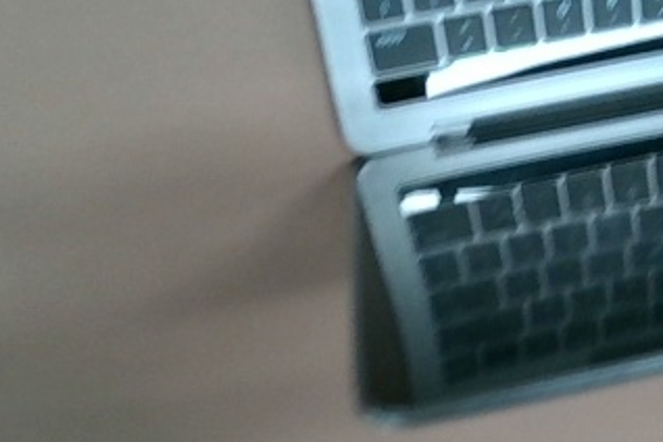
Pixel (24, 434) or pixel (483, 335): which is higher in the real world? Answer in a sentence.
Pixel (483, 335) is higher.
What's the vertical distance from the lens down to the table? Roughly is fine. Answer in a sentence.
The camera is at 32 centimeters.
